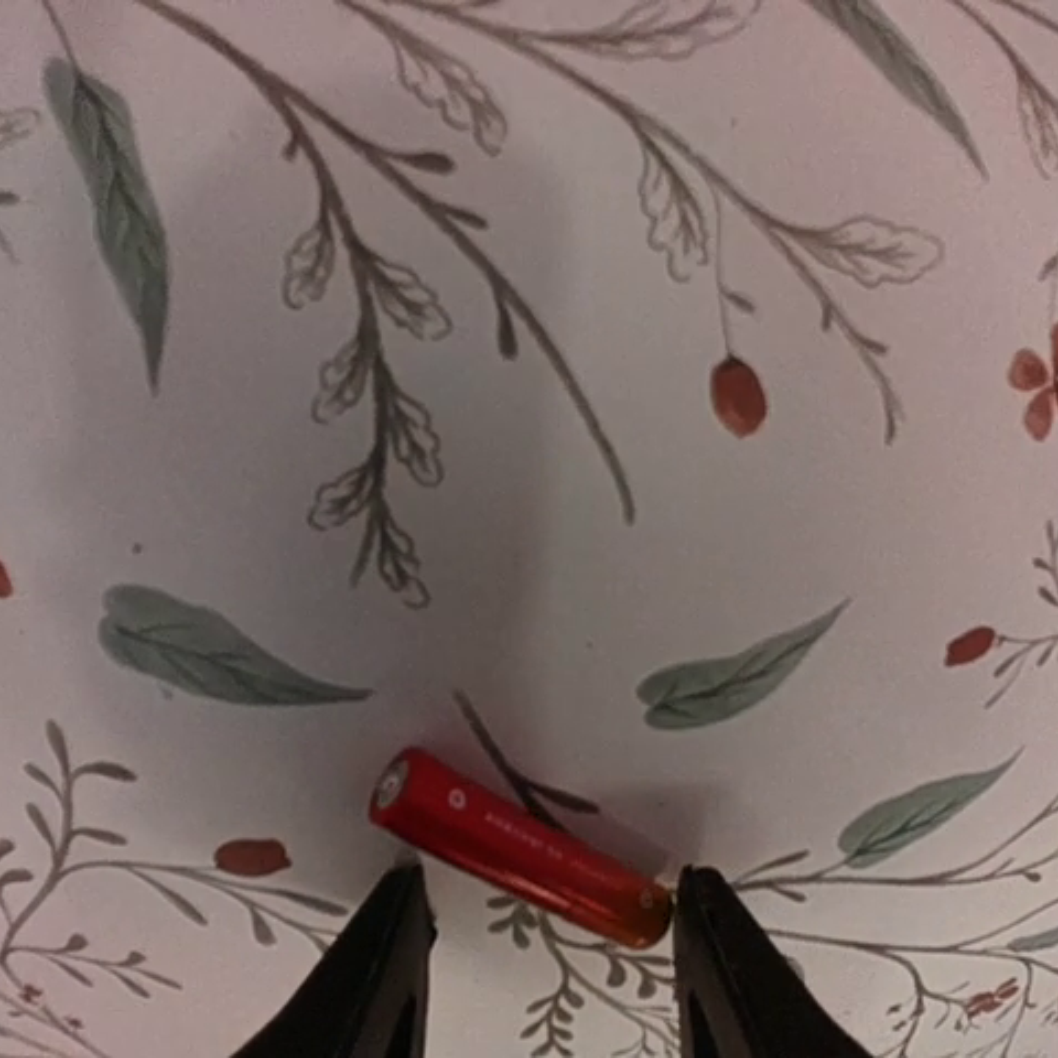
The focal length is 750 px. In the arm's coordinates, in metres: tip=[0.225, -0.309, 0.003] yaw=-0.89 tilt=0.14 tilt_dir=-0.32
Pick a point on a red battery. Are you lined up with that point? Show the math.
Red battery: pixel (437, 810)
Going straight down, the gripper lands at: (553, 907)
Gap right in the picture ≈ -0.014 m
Gap up in the picture ≈ 0.022 m
Picture right, in the arm's axes = (cos(yaw), sin(yaw)) = (cos(-0.89), sin(-0.89)) = (0.629, -0.777)
Picture up, in the arm's axes = (-sin(yaw), cos(yaw)) = (0.777, 0.629)
Move = gap right × picture right + gap up × picture up = -0.014 × (0.629, -0.777) + 0.022 × (0.777, 0.629) = (0.008, 0.025) m
Target = tip + move = (0.225, -0.309) + (0.008, 0.025) = (0.233, -0.284) m
Distance to move = √(0.008² + 0.025²) = 0.026 m
Lined up (within 0.02 m)? 0.026 ≥ 0.02, so no
